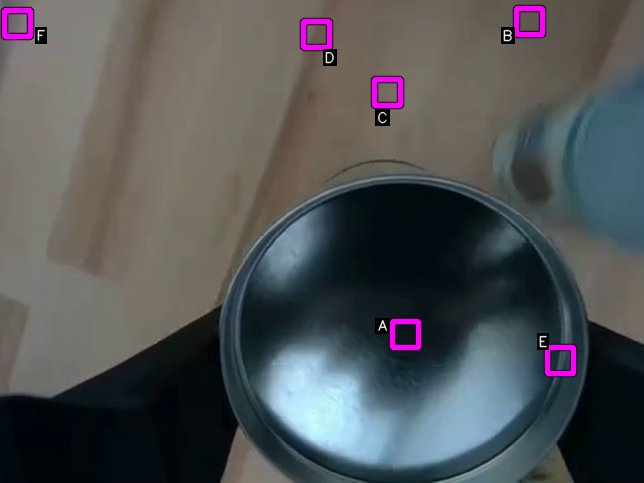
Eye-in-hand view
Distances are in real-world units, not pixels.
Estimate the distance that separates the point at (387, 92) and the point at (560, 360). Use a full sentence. distance from the point at (387, 92) to the point at (560, 360) is roughly 0.169 m
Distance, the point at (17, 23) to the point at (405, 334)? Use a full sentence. The vector from the point at (17, 23) to the point at (405, 334) has a length of 0.251 m.
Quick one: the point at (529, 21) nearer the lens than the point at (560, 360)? no
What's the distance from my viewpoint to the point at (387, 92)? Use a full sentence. The point at (387, 92) lies at roughly 0.217 m from the camera.
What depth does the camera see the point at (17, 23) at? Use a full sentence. In this image, the depth of the point at (17, 23) is roughly 0.224 m.
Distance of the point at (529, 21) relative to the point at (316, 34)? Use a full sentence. distance from the point at (316, 34) to the point at (529, 21) is roughly 0.106 m
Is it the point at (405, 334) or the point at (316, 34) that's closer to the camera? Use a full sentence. Of the point at (405, 334) and the point at (316, 34), the lower depth value goes to the point at (405, 334).
